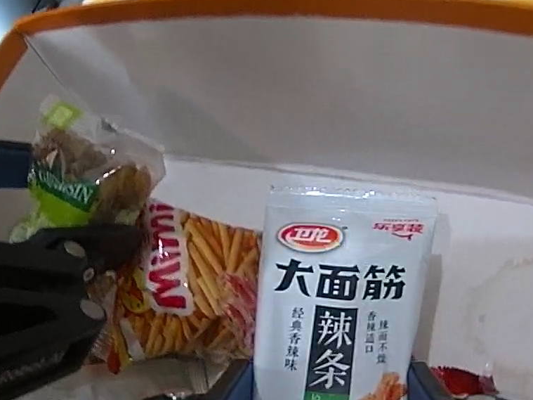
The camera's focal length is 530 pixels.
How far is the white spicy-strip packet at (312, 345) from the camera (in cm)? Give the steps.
Actual size ≈ 4.2 cm
Endpoints: (255, 341), (411, 353)
Size in the image = sqrt((411 - 255)^2 + (353 - 341)^2) = 156 px
Depth = focal length * actual size / size in the image = 530 * 4.2 / 156 = 14.3 cm
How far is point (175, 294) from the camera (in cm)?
18.5
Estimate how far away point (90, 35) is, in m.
0.19
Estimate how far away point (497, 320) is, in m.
0.22
